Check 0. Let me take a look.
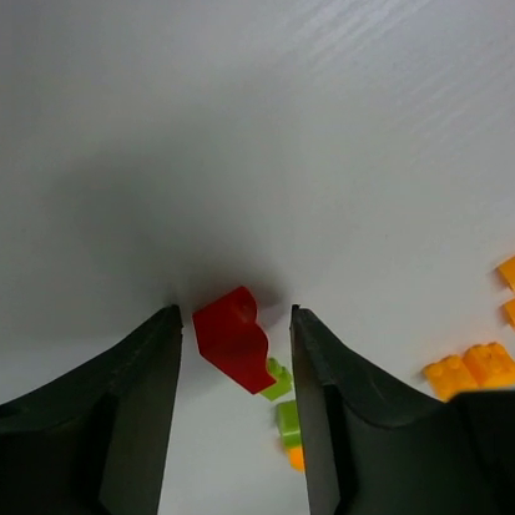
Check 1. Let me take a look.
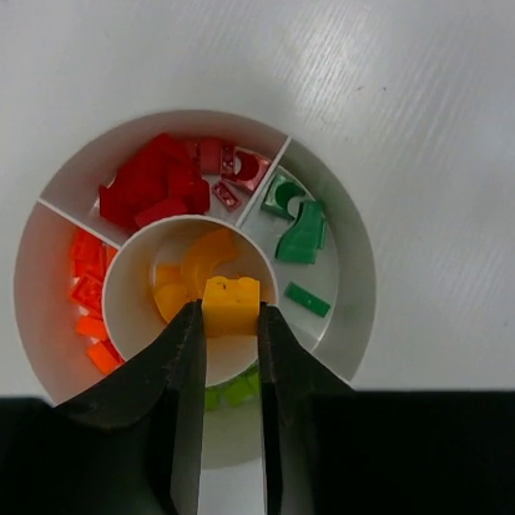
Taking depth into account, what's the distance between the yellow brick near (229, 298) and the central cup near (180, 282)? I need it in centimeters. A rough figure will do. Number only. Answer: 7
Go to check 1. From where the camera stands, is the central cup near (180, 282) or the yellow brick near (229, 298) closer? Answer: yellow brick
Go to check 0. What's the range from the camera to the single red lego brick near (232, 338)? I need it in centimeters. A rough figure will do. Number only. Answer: 14
